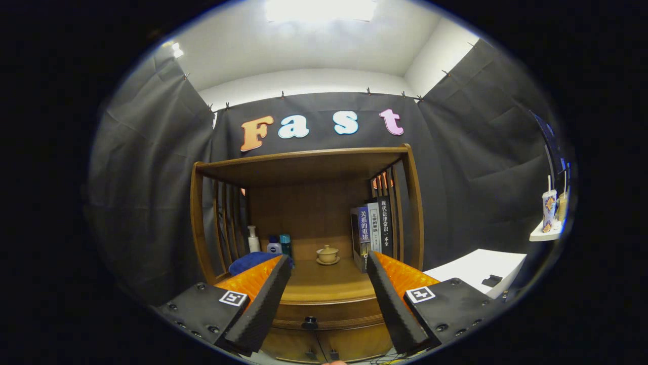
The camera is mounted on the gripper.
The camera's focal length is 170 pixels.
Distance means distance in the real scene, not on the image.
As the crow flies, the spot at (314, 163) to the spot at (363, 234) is 11 in.
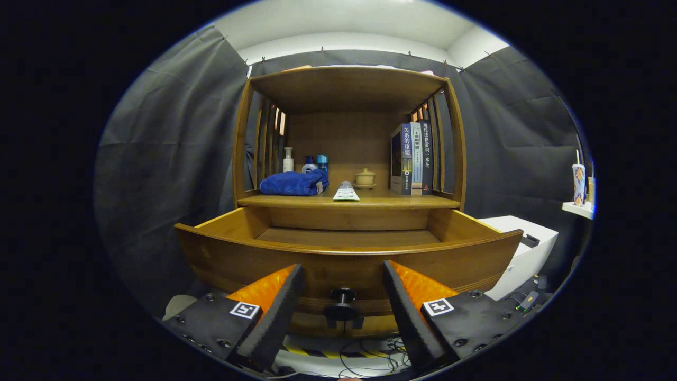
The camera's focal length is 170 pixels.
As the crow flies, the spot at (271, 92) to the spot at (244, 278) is 23 in.
